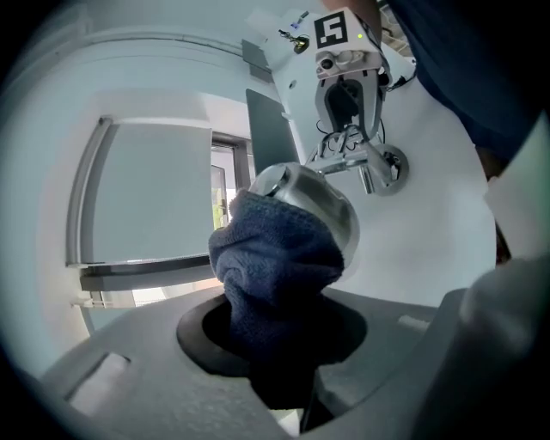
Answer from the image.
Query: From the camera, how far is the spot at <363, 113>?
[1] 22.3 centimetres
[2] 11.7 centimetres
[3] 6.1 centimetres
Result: 2
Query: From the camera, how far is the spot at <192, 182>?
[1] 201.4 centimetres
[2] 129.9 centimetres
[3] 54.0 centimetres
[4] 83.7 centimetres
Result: 3
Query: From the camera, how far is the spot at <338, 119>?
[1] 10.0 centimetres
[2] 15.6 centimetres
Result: 2
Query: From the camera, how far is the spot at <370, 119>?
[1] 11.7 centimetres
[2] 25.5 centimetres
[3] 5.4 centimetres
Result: 1
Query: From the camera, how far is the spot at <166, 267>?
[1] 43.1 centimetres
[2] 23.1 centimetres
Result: 1
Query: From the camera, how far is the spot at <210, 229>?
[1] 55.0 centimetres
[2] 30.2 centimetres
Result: 1
